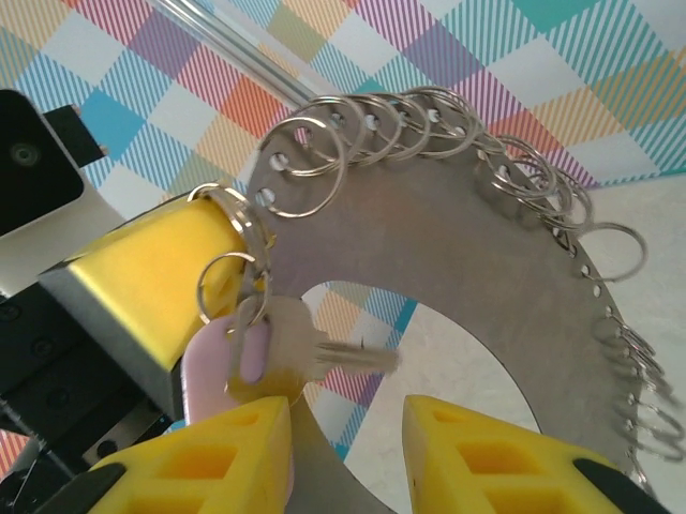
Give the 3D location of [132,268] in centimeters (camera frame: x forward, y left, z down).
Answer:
(9.7, 4.7, 0.2)

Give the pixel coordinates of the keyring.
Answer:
(644, 251)

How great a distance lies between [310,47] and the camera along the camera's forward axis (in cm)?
68.4

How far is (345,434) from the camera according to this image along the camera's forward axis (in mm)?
852

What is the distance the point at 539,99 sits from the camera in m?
0.553

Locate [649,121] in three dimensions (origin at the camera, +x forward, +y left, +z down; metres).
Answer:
(0.503, -0.375, -0.165)

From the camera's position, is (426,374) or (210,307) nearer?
(210,307)

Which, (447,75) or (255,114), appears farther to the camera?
(255,114)

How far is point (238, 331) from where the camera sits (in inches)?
3.84

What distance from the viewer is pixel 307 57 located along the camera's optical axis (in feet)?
2.331

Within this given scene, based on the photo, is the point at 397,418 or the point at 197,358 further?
the point at 397,418

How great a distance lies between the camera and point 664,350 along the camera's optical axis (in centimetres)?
43.7

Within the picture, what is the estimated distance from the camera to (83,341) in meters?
0.137

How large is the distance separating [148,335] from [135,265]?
17 mm

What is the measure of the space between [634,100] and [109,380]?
59.2 cm

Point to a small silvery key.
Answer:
(323, 347)

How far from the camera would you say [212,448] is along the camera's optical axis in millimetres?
71

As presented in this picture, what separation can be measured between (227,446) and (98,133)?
748 mm

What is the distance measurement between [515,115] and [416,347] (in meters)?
0.426
